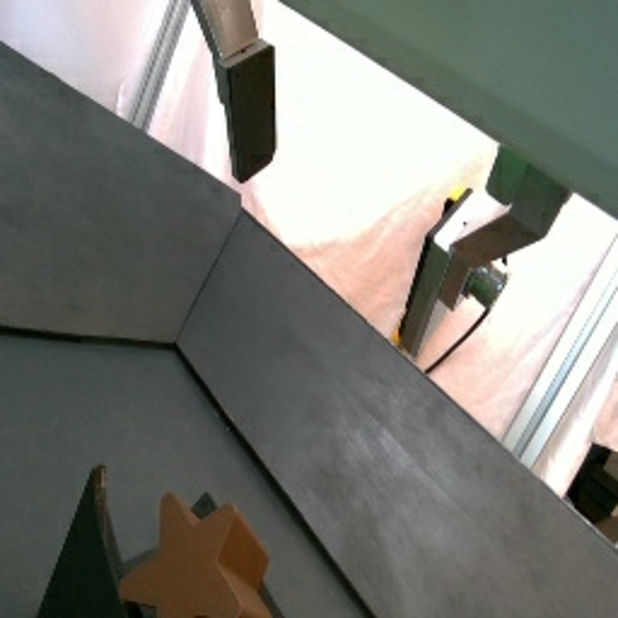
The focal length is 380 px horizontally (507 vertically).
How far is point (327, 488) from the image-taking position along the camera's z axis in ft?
1.270

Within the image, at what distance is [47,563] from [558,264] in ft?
1.896

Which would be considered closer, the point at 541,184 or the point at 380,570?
the point at 541,184

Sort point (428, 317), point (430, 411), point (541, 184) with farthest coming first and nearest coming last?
point (430, 411)
point (428, 317)
point (541, 184)

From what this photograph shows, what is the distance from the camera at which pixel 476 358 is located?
20.55 inches

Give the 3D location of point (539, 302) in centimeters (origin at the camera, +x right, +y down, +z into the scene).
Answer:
(31.3, -0.9, 49.4)

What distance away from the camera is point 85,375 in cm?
35.8

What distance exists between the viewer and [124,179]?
448mm

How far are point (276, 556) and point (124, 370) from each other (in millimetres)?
213

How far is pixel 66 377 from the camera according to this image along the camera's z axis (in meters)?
0.340

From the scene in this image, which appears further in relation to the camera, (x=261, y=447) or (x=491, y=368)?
(x=491, y=368)

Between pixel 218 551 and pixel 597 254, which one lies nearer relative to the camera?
pixel 218 551

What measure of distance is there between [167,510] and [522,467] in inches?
14.93

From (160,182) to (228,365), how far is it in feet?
0.666

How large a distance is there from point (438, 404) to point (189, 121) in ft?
2.406

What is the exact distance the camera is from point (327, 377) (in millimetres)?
457

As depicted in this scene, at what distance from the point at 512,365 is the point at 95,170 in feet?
1.787

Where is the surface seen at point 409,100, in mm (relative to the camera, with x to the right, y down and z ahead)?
(175, -259, 614)

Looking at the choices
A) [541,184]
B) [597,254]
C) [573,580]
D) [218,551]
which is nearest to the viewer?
[541,184]

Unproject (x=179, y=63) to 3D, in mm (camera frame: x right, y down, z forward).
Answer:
(-289, -441, 890)

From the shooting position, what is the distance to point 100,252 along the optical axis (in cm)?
41.2

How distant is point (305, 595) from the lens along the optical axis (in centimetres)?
31.6

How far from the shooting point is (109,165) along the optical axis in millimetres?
434
